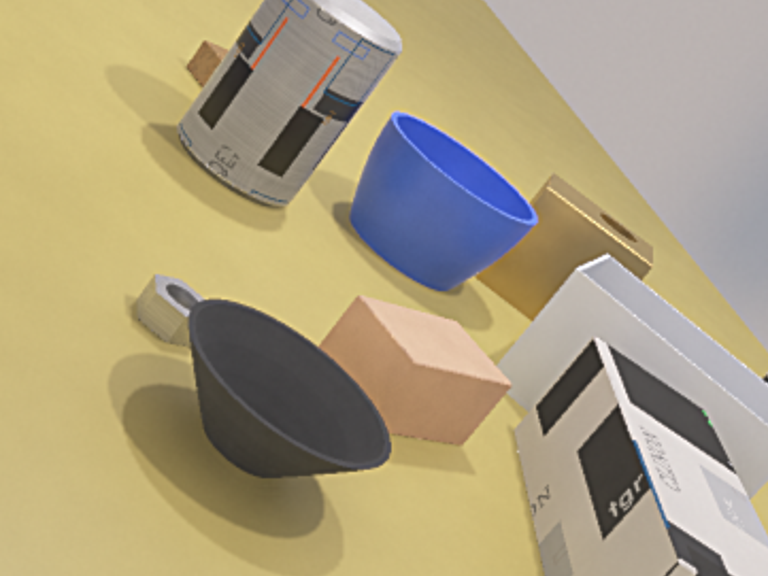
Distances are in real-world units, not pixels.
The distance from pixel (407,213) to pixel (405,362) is 0.211 metres.
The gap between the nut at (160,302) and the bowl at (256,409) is 0.019 metres.
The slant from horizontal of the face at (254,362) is 49°.
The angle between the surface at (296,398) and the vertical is 41°.
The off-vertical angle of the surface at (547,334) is 0°.
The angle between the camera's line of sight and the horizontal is 17°.
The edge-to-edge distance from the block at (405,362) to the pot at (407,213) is 0.127 metres.
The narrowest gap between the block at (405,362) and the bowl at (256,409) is 0.046 metres.
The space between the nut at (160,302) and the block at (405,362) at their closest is 0.069 metres.
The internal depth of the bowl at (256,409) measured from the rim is 0.029 metres.
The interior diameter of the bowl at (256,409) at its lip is 0.081 metres.
